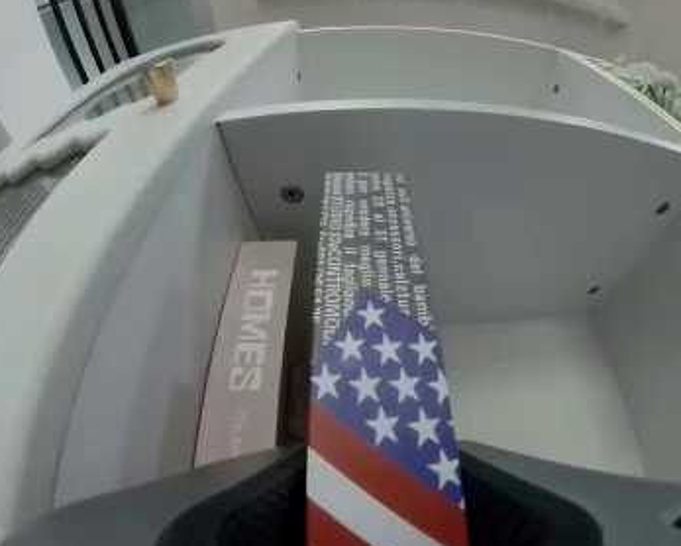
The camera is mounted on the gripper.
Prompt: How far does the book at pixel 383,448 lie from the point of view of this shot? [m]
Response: 0.066 m

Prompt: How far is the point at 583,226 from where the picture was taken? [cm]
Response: 20.1 cm

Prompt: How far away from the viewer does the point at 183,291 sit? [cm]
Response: 12.5 cm

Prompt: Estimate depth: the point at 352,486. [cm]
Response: 6.1 cm

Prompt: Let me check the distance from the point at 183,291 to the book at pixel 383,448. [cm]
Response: 10.6 cm

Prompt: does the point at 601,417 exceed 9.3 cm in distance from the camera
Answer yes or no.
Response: yes

